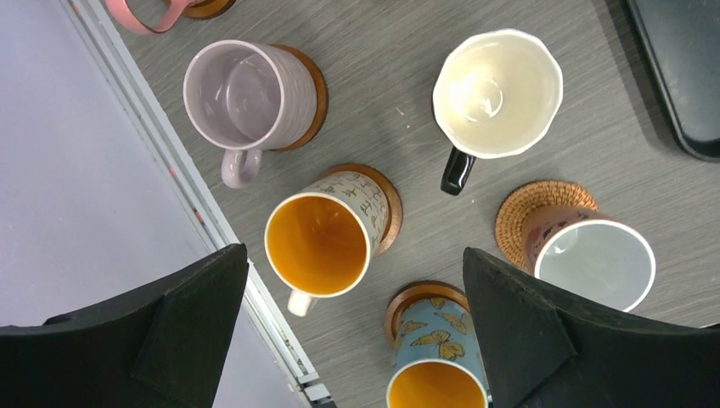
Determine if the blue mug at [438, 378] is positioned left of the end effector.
No
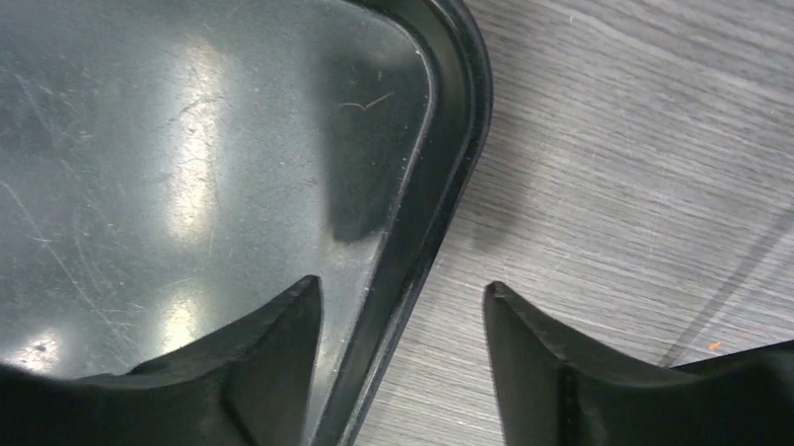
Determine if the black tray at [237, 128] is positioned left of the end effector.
Yes
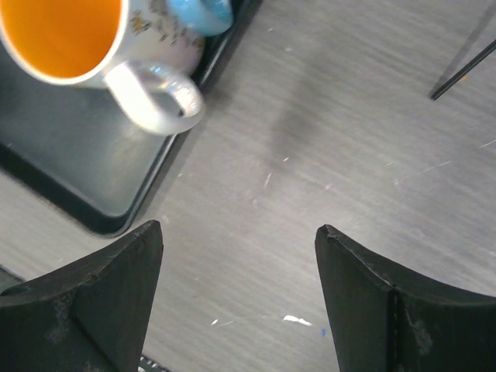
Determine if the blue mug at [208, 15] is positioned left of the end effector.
Yes
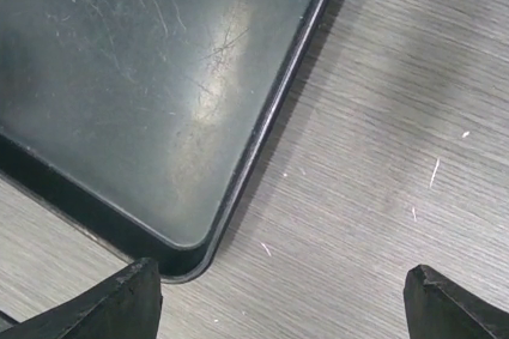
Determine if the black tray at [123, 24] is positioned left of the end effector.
Yes
